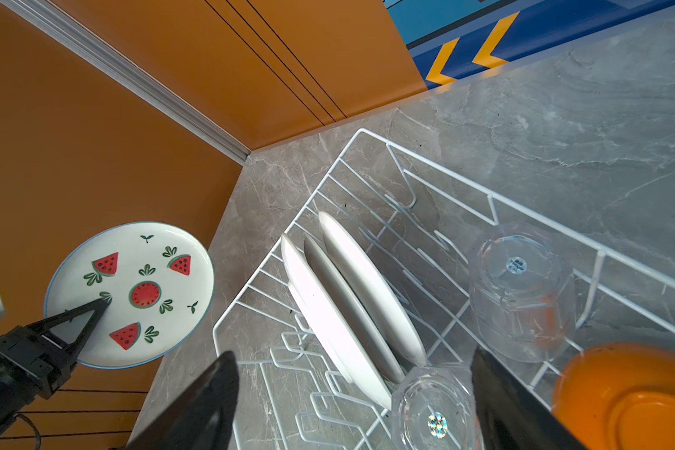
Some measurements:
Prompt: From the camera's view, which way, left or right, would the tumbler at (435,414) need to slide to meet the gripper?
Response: left

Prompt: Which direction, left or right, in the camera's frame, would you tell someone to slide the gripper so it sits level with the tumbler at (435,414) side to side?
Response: right

